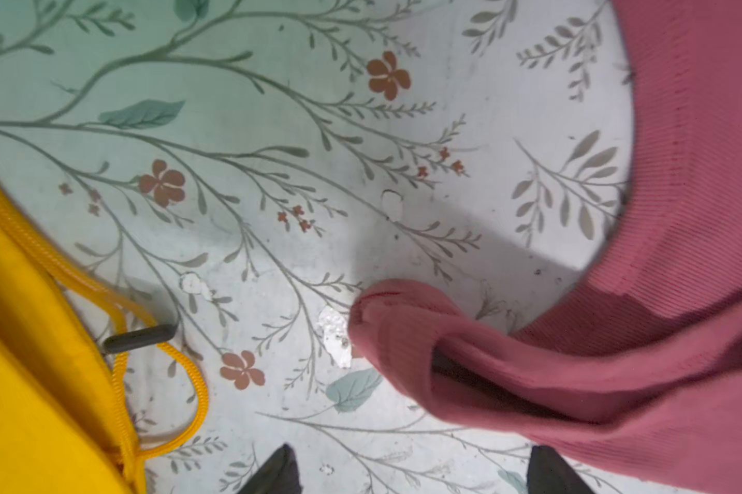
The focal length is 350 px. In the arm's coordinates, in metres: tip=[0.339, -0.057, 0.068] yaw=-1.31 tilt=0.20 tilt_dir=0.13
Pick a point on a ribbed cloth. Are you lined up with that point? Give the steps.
Ribbed cloth: at (732, 367)
Spot straight below the gripper: (412, 354)
Offset right in the image ≈ 0.141 m
Offset up in the image ≈ -0.007 m
Image right, in the arm's axes = (cos(yaw), sin(yaw)) = (cos(-1.31), sin(-1.31)) = (0.258, -0.966)
Image up, in the arm's axes = (-sin(yaw), cos(yaw)) = (0.966, 0.258)
Move = offset right · image right + offset up · image up = 0.141 · (0.258, -0.966) + (-0.007) · (0.966, 0.258) = (0.030, -0.138) m
Target = tip + move = (0.339, -0.057) + (0.030, -0.138) = (0.369, -0.195) m
Distance to move = √(0.030² + (-0.138)²) = 0.141 m
Lined up (within 0.02 m)? 0.141 ≥ 0.02, so no
